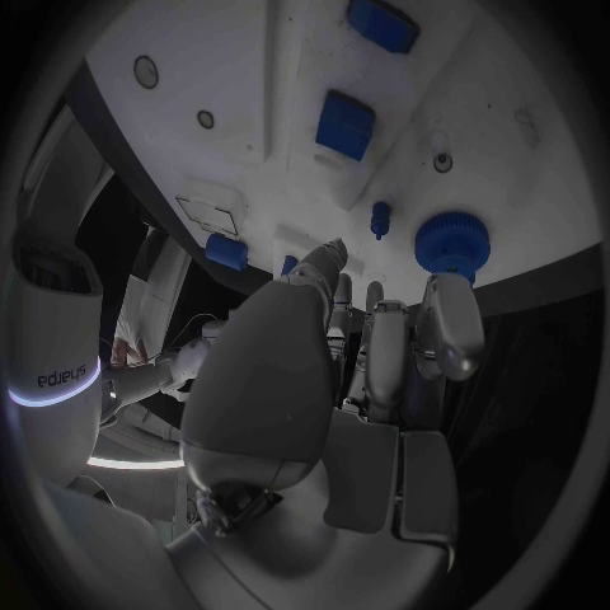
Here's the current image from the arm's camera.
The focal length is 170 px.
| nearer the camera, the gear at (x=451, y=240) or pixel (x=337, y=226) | gear at (x=451, y=240) |
